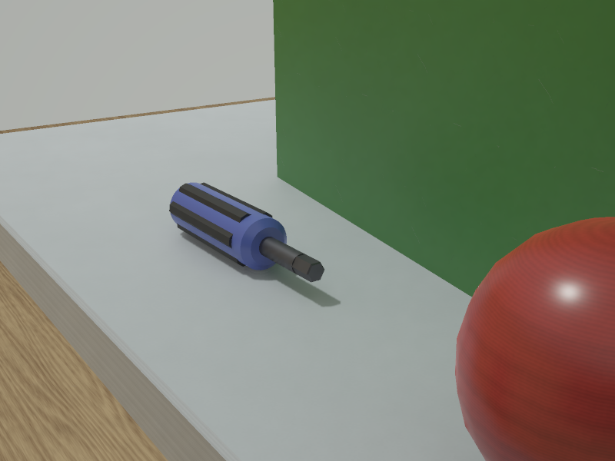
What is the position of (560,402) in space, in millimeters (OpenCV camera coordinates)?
(47, 32, 152)

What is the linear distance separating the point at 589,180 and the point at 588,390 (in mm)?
107

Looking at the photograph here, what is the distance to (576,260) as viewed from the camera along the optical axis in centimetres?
16.2

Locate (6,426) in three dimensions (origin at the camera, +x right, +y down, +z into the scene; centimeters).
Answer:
(-62.4, 40.7, 170.0)

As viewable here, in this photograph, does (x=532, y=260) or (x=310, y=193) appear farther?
(x=310, y=193)

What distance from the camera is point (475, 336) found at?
0.172 m

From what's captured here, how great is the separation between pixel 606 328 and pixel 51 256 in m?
0.259

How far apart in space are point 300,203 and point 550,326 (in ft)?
0.885

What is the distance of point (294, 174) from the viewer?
17.46 inches

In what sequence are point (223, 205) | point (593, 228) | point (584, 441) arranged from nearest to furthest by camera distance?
point (584, 441) → point (593, 228) → point (223, 205)

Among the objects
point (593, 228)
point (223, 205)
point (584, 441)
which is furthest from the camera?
point (223, 205)

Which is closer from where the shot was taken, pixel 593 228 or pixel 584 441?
pixel 584 441

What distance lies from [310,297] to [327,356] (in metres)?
0.047

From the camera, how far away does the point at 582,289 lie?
15.6cm

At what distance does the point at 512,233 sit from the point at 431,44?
7.9 centimetres

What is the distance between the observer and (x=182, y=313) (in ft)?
0.968

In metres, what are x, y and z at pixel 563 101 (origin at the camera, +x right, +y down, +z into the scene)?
(0.077, -0.039, 0.246)

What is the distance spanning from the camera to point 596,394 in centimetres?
14.8

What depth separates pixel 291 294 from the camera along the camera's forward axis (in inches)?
12.19

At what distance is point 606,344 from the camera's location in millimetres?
149

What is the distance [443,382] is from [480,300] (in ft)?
0.252

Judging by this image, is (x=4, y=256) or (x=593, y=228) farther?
(x=4, y=256)

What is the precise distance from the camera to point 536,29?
0.827ft
